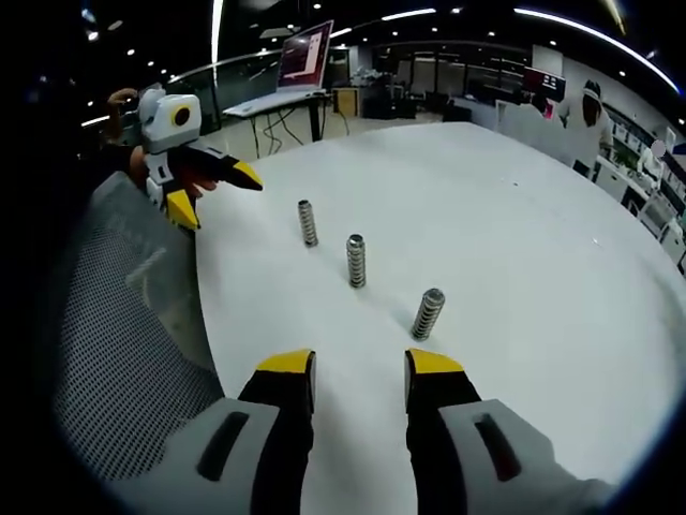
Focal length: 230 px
Q: Hey, which is nearer the camera, point 191,96 or point 434,97?
A: point 191,96
Q: Hey, which is nearer the camera, point 519,207 or point 220,337?
A: point 220,337
Q: Hey, which is nearer the camera, point 271,278 or point 419,100?
A: point 271,278
Q: Where along the depth axis is point 373,237, counting from the camera in millimetres?
A: 280
